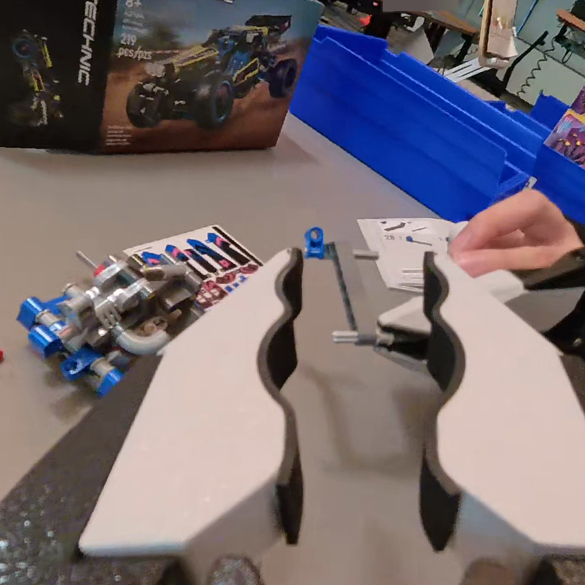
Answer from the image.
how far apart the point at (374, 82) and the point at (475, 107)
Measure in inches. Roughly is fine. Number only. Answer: 9
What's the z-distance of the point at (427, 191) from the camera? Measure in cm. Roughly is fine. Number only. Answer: 56
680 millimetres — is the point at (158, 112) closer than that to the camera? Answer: yes
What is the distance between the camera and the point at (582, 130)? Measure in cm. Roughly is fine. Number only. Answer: 80
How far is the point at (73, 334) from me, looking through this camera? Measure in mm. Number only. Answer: 216
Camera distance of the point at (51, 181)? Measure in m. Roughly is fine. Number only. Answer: 0.35
